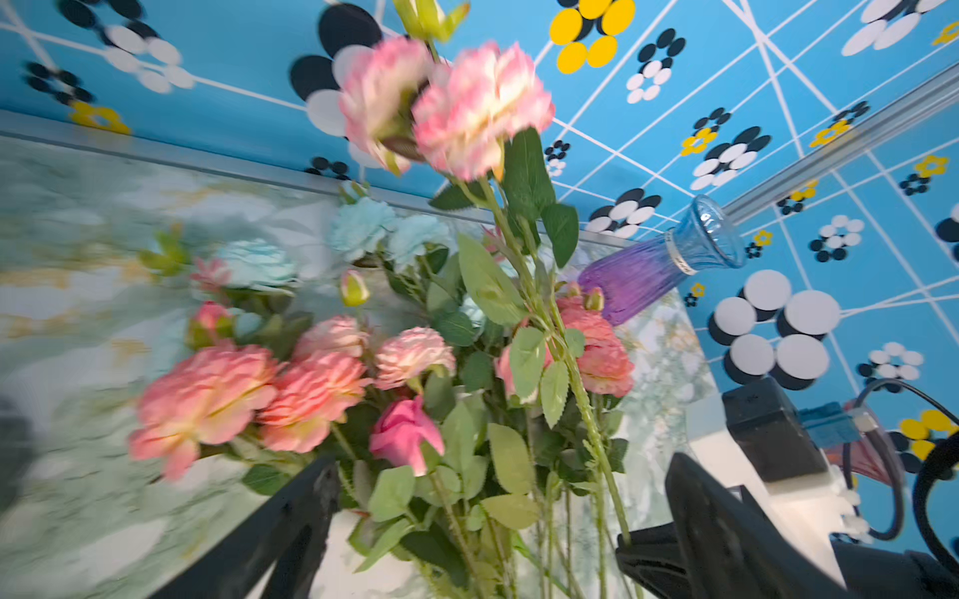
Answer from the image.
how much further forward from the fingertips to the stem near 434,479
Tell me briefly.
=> Around 106 millimetres to go.
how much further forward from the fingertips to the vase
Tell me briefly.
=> Around 373 millimetres to go.
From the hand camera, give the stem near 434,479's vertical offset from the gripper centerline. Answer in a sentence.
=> Shift 159 millimetres down to line up.
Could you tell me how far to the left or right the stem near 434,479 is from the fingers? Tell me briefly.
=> 47 millimetres left, roughly.
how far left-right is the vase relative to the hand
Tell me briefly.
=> Just about 200 millimetres right.
